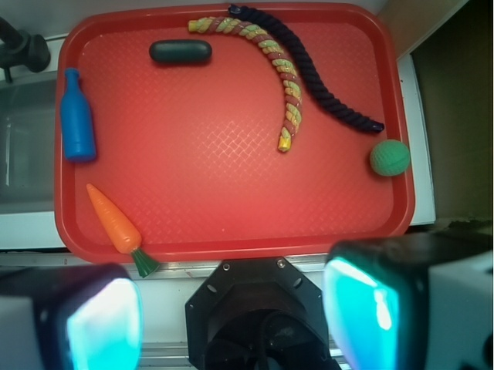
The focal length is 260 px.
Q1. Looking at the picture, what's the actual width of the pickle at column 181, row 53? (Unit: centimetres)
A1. I'd say 2.7 centimetres.

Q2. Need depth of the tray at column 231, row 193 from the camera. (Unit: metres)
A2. The depth is 0.295 metres.

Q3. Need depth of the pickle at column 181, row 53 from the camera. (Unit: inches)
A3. The depth is 11.5 inches.

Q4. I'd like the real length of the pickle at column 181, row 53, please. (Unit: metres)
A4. About 0.074 metres.

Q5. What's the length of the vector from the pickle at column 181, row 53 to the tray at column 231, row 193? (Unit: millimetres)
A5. They're about 173 millimetres apart.

